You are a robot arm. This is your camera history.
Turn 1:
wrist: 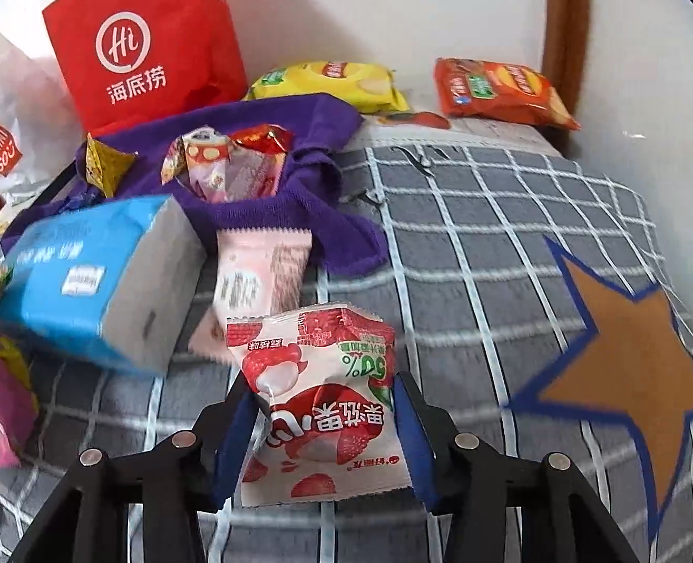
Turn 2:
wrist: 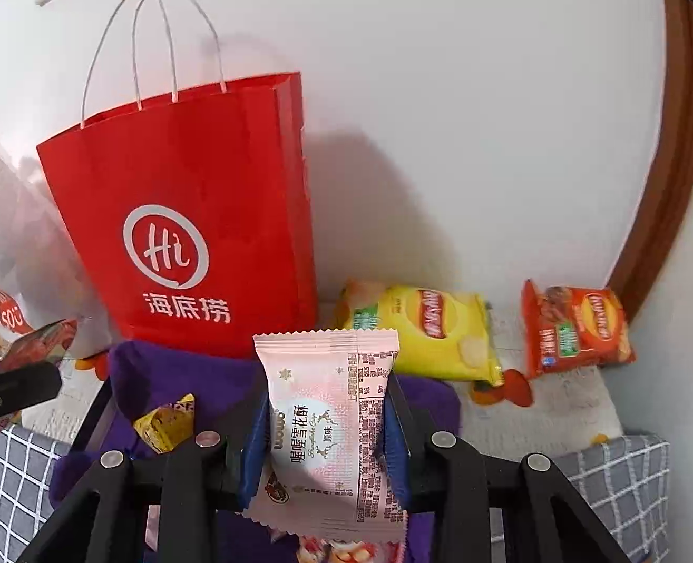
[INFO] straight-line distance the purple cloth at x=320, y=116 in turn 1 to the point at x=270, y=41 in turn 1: 23.7 centimeters
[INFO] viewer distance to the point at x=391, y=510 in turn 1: 10.0 centimeters
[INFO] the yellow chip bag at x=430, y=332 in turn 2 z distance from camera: 32.3 centimeters
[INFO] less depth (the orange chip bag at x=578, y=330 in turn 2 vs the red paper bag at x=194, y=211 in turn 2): The red paper bag
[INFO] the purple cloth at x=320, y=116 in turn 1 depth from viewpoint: 26.1 centimeters
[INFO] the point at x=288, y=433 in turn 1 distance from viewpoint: 9.1 centimeters
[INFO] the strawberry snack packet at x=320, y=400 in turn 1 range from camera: 9.3 centimeters
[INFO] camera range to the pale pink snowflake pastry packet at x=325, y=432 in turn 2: 9.1 centimeters
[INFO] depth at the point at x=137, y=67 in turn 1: 26.3 centimeters
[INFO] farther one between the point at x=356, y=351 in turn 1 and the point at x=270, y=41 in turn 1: The point at x=270, y=41 in turn 1
